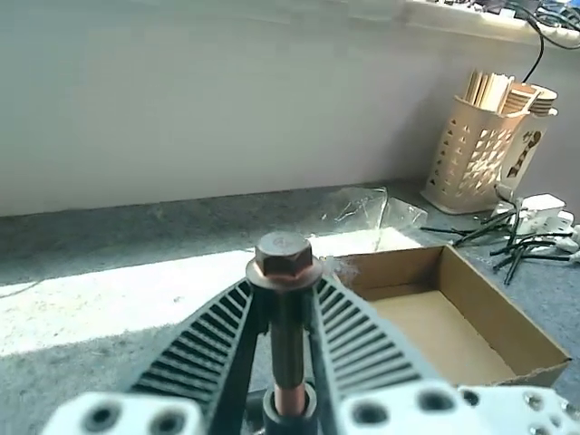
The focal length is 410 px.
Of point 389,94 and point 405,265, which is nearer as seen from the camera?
point 405,265

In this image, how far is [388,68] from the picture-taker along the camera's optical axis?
0.559 meters

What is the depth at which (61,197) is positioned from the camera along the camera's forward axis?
0.448 metres

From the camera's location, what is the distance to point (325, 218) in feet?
1.732

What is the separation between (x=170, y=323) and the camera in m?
0.338

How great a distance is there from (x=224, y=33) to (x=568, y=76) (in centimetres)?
61.2

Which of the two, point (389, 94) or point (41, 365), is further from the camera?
point (389, 94)

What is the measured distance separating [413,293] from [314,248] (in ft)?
0.381

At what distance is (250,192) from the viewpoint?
55.9cm

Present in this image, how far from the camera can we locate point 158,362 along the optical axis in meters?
0.089

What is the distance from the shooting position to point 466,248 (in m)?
0.522

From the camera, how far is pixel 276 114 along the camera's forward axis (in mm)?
518

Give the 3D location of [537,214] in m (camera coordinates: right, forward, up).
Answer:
(0.341, 0.564, 0.003)

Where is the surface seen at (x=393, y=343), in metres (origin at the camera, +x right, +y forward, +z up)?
(0.023, 0.089, -0.028)

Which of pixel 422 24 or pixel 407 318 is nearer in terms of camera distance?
pixel 407 318

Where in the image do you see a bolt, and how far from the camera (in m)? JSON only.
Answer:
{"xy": [284, 314], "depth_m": 0.114}

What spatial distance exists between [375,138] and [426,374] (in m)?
0.564

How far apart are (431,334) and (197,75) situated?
14.09 inches
